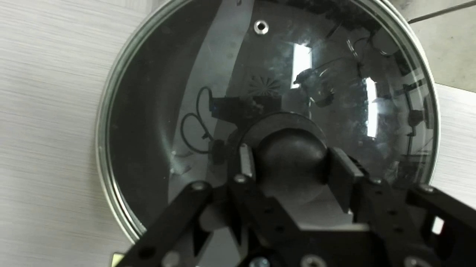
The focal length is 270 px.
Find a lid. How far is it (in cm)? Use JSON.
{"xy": [242, 59], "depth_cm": 20.3}
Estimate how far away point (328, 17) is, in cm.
19.7
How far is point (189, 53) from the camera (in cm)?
20.1
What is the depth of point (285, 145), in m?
0.161
